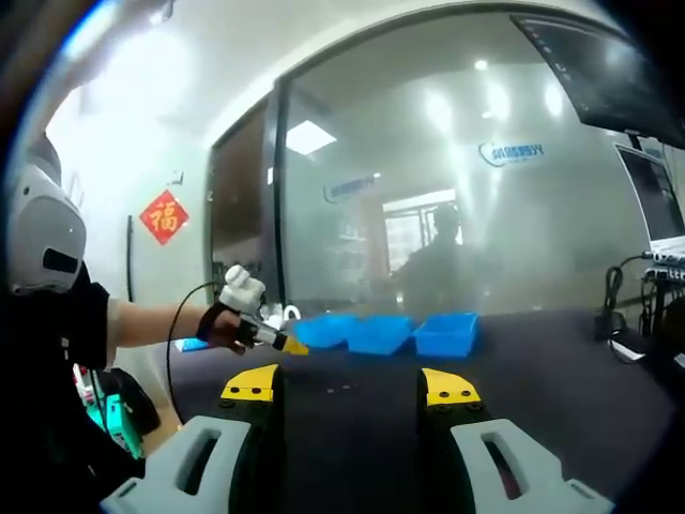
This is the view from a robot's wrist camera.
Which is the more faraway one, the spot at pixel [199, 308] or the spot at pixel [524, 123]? spot at pixel [524, 123]
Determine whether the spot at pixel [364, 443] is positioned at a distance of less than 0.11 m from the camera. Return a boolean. false
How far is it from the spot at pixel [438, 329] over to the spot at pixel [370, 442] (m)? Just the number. 0.386
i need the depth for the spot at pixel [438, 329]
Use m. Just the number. 0.516
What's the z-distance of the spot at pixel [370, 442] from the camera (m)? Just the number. 0.181
